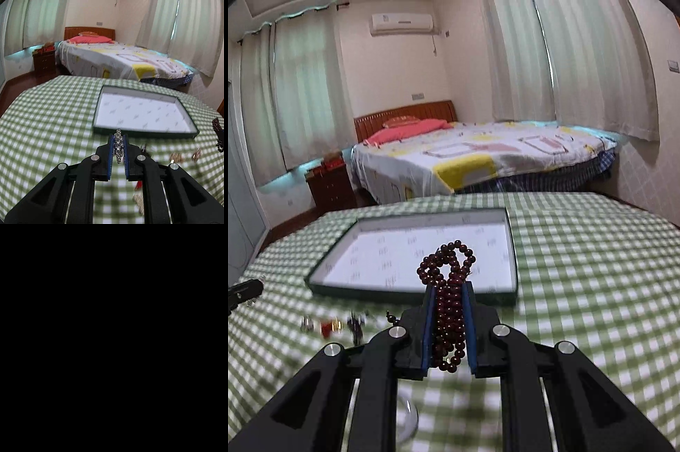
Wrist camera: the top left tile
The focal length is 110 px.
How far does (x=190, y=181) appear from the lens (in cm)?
4.1

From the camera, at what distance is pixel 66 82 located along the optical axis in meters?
0.448

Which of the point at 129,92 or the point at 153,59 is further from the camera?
the point at 153,59

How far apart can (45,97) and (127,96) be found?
1.072 ft

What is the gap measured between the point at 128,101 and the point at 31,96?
0.400 metres

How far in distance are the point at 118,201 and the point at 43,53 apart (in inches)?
84.24

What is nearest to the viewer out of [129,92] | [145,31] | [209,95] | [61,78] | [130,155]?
[130,155]

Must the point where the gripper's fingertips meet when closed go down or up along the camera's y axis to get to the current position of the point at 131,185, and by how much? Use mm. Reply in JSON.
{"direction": "down", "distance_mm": 110}

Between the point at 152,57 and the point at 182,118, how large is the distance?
971mm

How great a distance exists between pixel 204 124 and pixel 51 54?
7.311 ft

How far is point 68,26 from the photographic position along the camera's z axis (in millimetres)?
1573

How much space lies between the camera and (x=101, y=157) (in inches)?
3.06

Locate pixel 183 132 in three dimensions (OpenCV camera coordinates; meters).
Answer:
(0.200, 0.058, 0.244)

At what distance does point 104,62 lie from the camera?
716 mm

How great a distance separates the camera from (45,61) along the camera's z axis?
4.974ft

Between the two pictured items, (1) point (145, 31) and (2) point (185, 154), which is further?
(1) point (145, 31)

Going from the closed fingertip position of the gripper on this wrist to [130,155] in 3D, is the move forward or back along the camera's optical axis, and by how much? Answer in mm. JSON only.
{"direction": "back", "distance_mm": 53}

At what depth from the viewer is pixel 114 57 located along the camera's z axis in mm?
662

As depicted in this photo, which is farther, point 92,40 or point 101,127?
point 92,40

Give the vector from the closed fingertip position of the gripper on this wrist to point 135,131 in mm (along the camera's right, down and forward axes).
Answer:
(47, 12, 112)

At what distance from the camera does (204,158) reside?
20.8cm

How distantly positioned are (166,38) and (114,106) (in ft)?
5.966

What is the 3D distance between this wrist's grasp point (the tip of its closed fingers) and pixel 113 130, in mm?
115

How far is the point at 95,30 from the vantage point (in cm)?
197.2

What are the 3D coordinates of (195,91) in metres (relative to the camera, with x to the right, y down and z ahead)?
(1.392, -0.344, 1.350)

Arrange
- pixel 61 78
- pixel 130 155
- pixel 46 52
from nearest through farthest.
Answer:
pixel 130 155, pixel 61 78, pixel 46 52

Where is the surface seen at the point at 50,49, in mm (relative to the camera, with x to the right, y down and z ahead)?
(-1156, -1130, 1460)
